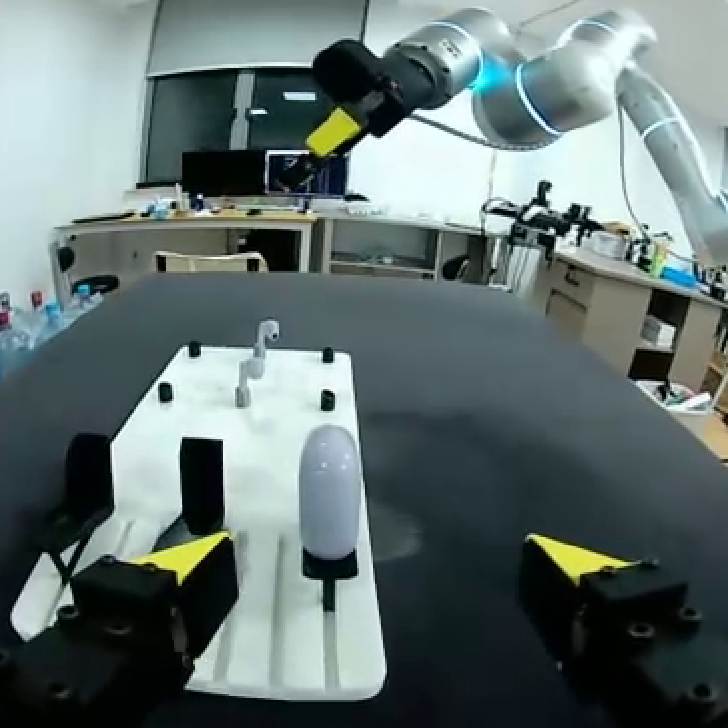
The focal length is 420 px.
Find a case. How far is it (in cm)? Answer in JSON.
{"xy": [330, 491], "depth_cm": 14.5}
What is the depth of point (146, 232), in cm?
244.8
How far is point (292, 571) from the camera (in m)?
0.17
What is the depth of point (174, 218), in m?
1.98
